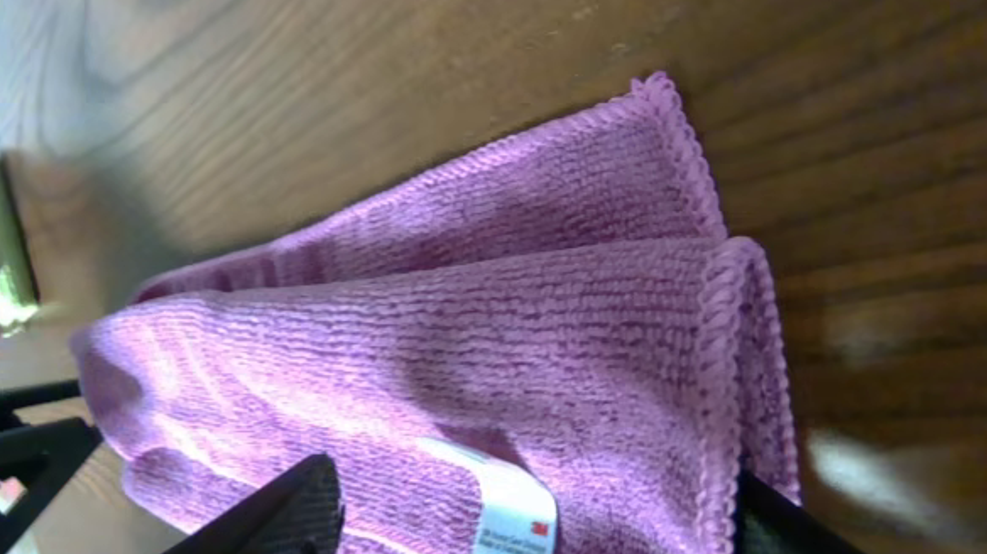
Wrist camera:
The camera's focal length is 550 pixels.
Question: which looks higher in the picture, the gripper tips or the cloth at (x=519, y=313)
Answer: the cloth at (x=519, y=313)

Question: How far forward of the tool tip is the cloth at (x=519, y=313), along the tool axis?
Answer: 1.1 cm

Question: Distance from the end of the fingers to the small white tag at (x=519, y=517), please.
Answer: 2.0 cm

